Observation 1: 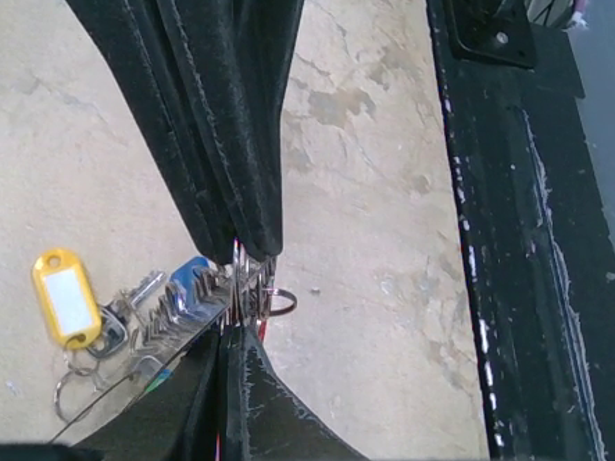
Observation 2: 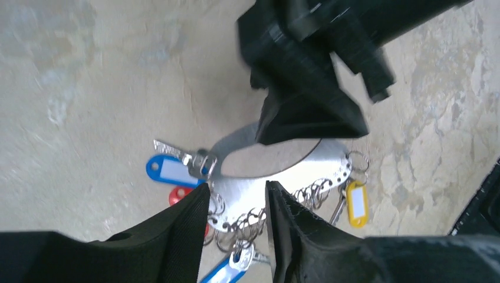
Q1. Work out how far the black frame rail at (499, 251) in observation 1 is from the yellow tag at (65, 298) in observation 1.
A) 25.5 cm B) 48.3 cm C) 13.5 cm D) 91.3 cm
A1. A) 25.5 cm

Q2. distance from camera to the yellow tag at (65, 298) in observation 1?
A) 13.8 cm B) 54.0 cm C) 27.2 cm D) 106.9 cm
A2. C) 27.2 cm

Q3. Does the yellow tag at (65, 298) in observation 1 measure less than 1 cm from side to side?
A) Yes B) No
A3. B) No

